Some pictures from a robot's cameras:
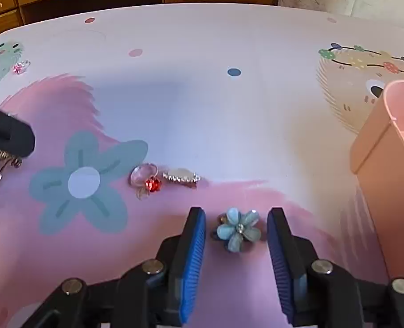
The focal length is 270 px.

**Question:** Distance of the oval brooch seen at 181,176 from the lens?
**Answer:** 14.1 cm

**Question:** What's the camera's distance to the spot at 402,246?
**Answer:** 10.1 cm

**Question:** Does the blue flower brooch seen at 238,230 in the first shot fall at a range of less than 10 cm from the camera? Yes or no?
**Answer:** no

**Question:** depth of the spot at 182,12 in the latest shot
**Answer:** 26.7 cm

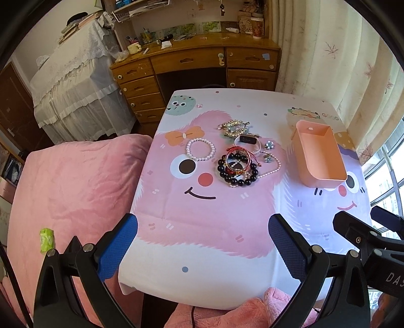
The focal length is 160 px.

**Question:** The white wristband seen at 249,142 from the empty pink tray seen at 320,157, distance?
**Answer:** 20.7 cm

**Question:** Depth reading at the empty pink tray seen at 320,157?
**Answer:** 33.0 cm

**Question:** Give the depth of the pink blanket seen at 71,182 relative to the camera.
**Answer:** 58.5 cm

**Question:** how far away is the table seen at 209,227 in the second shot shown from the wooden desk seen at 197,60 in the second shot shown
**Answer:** 95.7 cm

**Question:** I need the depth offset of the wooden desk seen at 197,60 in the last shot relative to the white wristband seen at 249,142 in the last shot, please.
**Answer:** 42.2 cm

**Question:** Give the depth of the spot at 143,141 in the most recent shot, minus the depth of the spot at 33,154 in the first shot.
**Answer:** 52.4 cm

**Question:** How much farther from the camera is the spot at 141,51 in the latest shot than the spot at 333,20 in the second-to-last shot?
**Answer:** 56.9 cm

